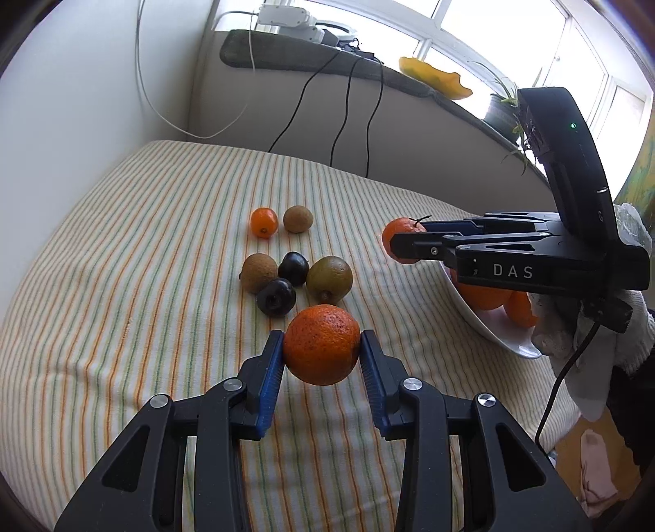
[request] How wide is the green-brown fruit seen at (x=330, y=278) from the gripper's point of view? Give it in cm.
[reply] About 3.4cm
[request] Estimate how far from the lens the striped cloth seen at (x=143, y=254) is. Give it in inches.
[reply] About 6.1in
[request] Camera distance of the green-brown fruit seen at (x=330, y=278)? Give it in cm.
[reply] About 16.5cm
